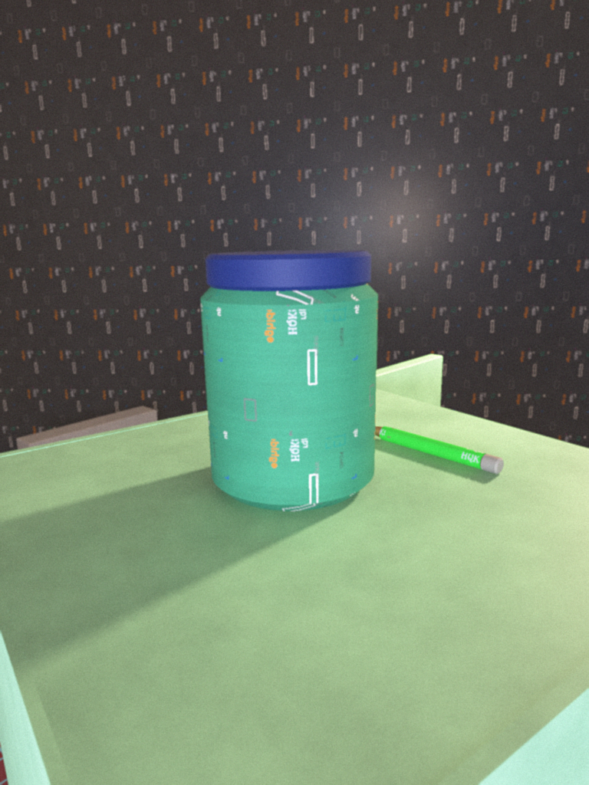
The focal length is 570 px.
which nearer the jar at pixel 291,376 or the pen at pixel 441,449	the jar
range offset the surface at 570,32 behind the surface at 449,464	195 cm
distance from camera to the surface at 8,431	300 cm
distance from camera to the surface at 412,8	230 cm
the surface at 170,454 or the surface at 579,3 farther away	the surface at 579,3
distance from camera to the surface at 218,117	249 cm
